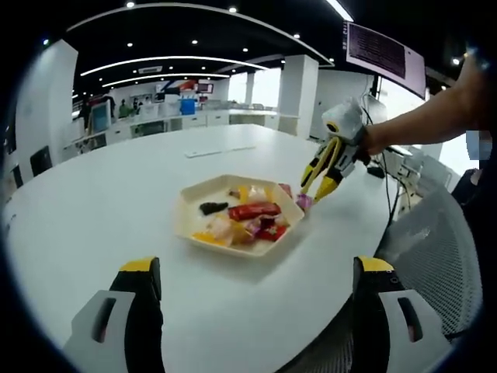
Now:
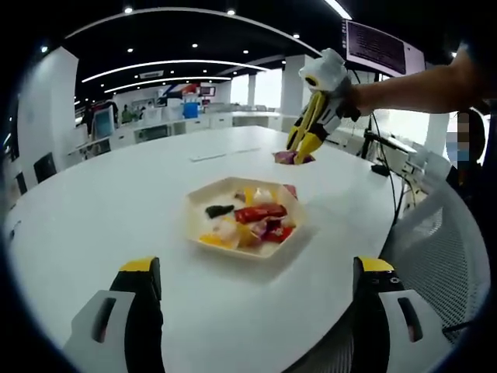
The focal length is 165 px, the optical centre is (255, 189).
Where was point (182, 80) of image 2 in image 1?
[181, 76]
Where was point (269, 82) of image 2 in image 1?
[267, 81]
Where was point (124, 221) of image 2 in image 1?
[118, 217]
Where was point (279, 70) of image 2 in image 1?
[278, 69]
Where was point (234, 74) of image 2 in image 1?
[233, 71]
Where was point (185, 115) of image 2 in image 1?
[183, 111]
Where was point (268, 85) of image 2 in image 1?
[266, 83]
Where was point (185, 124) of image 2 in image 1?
[182, 121]
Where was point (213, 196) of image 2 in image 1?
[208, 193]
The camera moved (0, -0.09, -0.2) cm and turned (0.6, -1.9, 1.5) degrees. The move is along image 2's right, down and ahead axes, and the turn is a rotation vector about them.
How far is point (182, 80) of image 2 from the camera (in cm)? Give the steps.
Same point in image 1: (181, 76)
Lens distortion: too large to triangulate
Depth ≈ 538.7 cm
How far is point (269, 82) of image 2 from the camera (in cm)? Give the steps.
Same point in image 1: (267, 81)
Lens distortion: too large to triangulate
Depth ≈ 509.4 cm
